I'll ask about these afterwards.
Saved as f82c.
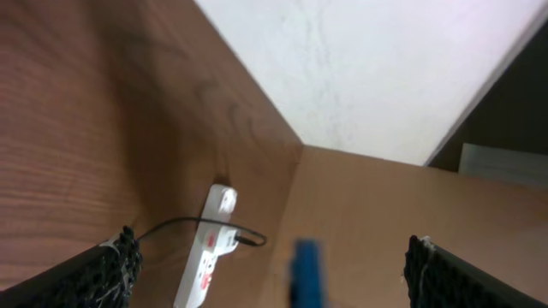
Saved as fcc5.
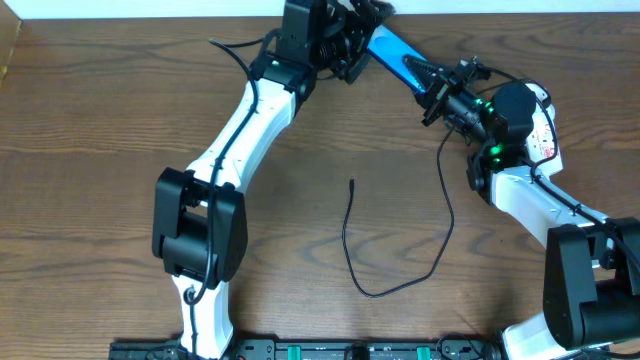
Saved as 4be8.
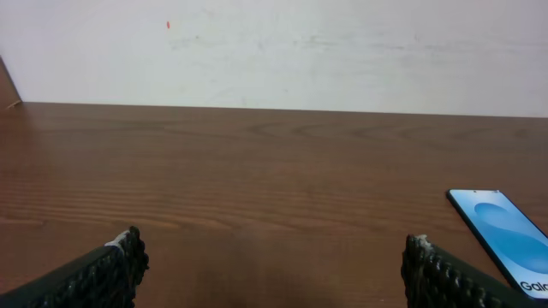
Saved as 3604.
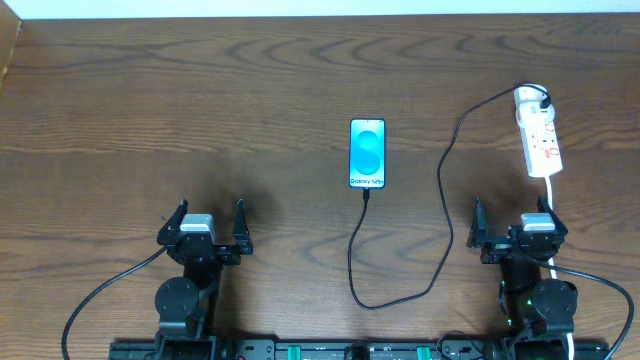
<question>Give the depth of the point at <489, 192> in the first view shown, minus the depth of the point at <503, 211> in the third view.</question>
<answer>0.350 m</answer>
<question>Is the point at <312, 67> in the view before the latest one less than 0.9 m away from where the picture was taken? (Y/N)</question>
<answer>Y</answer>
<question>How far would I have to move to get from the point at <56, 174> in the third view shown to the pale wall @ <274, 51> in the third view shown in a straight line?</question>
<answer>0.420 m</answer>
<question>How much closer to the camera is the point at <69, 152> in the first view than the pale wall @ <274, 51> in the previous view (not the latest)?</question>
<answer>0.305 m</answer>
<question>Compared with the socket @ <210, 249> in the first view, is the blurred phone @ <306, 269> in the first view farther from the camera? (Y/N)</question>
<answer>N</answer>
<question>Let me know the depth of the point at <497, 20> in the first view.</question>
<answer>0.253 m</answer>
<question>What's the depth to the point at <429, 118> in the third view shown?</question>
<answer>0.605 m</answer>
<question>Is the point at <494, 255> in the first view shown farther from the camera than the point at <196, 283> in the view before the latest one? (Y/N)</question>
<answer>Y</answer>
